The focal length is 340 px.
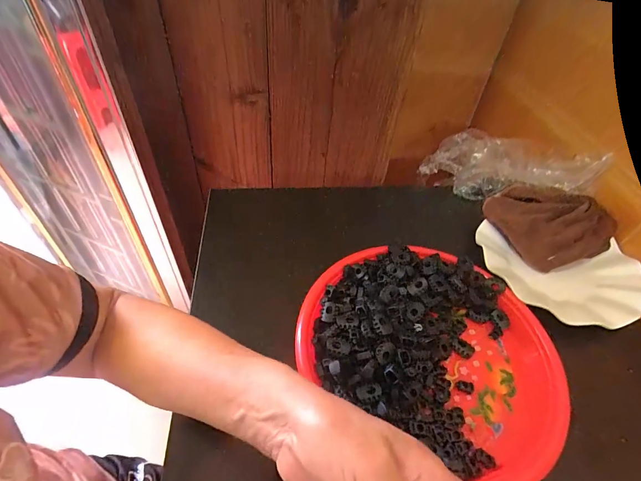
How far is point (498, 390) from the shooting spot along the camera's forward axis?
323mm

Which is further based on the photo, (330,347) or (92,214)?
(92,214)

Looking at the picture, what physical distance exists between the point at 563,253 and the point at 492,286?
12.3cm

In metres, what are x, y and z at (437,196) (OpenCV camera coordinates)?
(0.191, -0.071, 0.562)

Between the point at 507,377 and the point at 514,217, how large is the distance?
0.213 meters

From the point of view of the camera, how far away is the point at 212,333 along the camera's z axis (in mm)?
291

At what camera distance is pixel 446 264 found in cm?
38.8

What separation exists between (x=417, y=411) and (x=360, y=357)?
0.208 ft

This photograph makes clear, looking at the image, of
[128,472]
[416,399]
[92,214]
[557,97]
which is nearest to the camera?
[416,399]

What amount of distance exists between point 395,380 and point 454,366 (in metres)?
0.070

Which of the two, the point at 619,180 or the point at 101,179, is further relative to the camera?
the point at 101,179

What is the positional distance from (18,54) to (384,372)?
25.05 inches

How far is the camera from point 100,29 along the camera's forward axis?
367mm

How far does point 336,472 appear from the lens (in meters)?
0.184

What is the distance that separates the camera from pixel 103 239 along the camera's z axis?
797mm

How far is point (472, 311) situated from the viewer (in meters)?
0.372

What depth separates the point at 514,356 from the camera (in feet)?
1.139

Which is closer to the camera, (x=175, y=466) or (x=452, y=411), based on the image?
(x=452, y=411)

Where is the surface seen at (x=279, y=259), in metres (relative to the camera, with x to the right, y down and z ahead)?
(-0.086, 0.040, 0.723)

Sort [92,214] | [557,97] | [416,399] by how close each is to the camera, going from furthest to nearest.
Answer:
[92,214] > [557,97] > [416,399]

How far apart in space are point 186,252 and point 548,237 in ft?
2.076

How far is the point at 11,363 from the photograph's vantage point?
0.774 feet

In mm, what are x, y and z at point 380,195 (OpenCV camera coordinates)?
(105, -79, 601)
